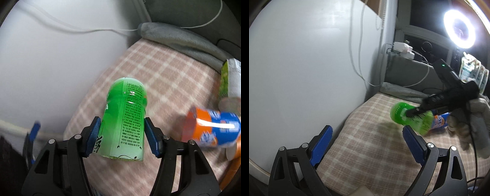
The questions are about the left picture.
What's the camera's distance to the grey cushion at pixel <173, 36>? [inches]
7.1 inches
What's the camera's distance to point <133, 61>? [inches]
9.7 inches
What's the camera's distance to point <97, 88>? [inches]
10.4 inches
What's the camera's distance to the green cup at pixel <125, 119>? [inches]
3.8 inches
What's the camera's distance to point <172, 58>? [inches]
8.0 inches
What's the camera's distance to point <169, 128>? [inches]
6.2 inches
